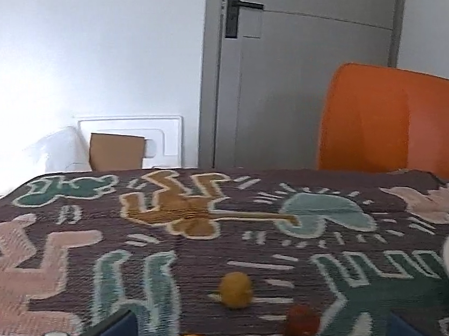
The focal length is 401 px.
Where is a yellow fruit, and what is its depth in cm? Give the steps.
Pixel: (235, 290)
Endpoints: (235, 271), (235, 309)
Apparent size = 309 − 271 = 38 px
Physical size ≈ 2.8 cm
Distance from the camera = focal length × physical size ÷ apparent size = 401 × 2.8 ÷ 38 = 29.5 cm
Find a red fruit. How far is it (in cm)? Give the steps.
Pixel: (302, 322)
Endpoints: (285, 317), (318, 329)
Apparent size = √((318 − 285)² + (329 − 317)²) = 35 px
Physical size ≈ 2.5 cm
Distance from the camera = focal length × physical size ÷ apparent size = 401 × 2.5 ÷ 35 = 28.6 cm
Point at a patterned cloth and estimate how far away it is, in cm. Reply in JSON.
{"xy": [54, 258], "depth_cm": 32.7}
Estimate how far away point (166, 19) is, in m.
1.467
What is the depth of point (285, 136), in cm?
178.8
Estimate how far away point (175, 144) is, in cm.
168.3
